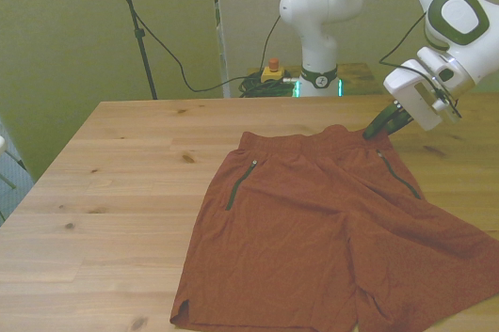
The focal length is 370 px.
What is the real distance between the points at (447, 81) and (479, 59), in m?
0.066
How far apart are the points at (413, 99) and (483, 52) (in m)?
0.140
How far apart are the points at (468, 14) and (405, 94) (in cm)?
17.3
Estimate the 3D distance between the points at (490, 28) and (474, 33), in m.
0.031
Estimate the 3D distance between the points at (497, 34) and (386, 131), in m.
0.263
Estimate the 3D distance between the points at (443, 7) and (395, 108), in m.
0.200
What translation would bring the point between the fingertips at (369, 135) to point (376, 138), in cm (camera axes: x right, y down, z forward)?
1.5, 0.6, 0.3
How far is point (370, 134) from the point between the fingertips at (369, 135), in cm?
2.5
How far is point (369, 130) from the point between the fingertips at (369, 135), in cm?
2.5
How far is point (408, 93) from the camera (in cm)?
68.6
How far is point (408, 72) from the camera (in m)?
0.664
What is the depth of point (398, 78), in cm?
67.0
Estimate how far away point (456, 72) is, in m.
0.661
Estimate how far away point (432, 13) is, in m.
0.681
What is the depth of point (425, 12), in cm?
80.3
